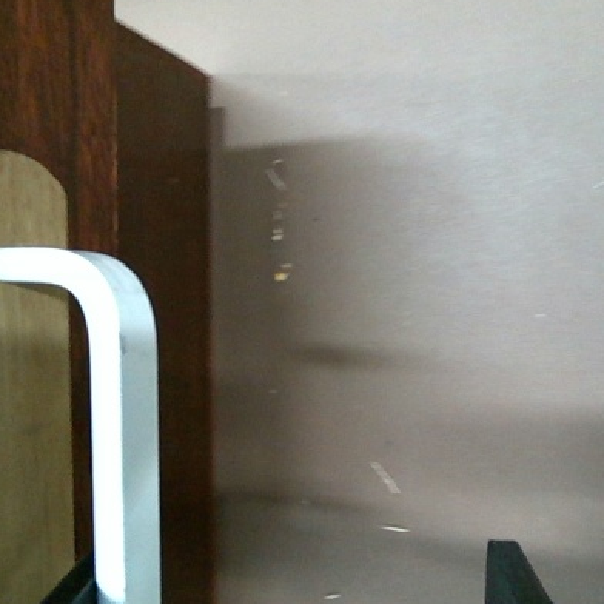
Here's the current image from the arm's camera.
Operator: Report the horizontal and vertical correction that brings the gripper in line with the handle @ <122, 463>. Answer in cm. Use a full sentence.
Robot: Lining the jaws up with the handle @ <122, 463> requires a translation of 3.6 centimetres left and 3.9 centimetres up.
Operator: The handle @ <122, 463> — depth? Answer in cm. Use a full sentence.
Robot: From where the picture was taken, the handle @ <122, 463> is about 12.1 centimetres away.
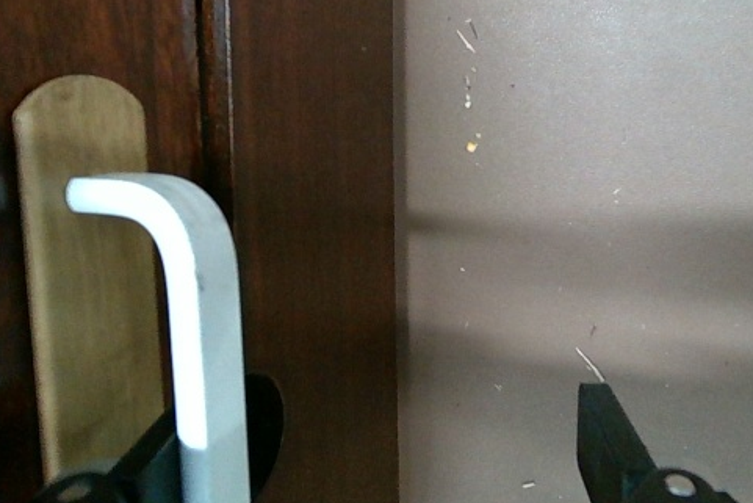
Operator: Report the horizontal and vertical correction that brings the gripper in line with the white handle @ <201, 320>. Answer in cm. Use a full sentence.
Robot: Lining the jaws up with the white handle @ <201, 320> requires a translation of 3.5 centimetres left and 3.7 centimetres up.
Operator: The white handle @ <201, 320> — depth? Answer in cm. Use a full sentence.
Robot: From where the picture was taken, the white handle @ <201, 320> is about 11.6 centimetres away.
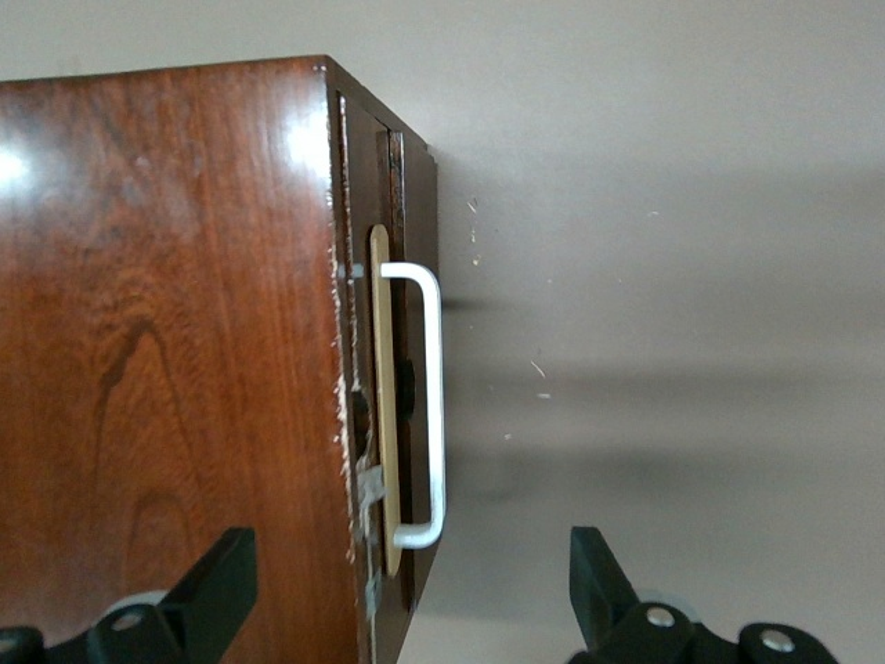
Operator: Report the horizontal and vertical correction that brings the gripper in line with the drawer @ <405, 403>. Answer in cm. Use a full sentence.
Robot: Lining the jaws up with the drawer @ <405, 403> requires a translation of 1.5 centimetres left and 0.7 centimetres up.
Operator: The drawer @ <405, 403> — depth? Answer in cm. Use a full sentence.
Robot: From where the picture was taken, the drawer @ <405, 403> is about 33.2 centimetres away.
